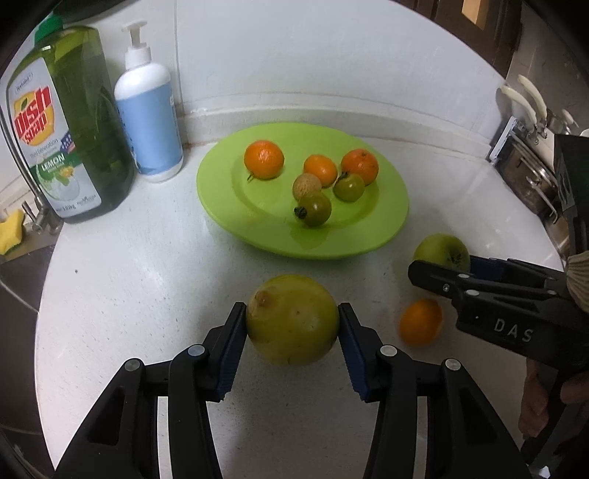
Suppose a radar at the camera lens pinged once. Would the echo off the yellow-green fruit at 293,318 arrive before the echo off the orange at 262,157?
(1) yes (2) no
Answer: (1)
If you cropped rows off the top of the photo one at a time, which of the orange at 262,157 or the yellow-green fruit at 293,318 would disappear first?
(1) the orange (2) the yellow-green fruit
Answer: (1)
